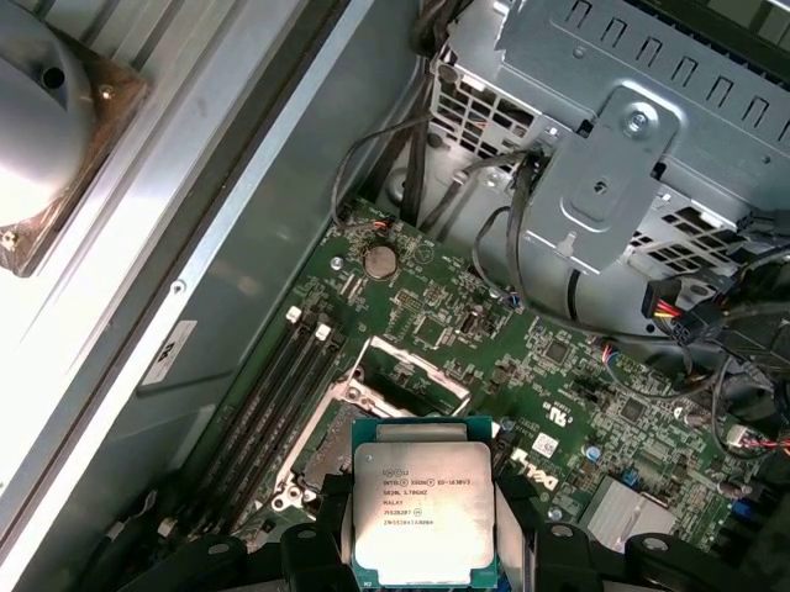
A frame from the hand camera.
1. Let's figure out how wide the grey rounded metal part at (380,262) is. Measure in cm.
2.1 centimetres
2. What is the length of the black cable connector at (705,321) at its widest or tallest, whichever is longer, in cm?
2.4 centimetres
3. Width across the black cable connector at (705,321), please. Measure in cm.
1.5 centimetres
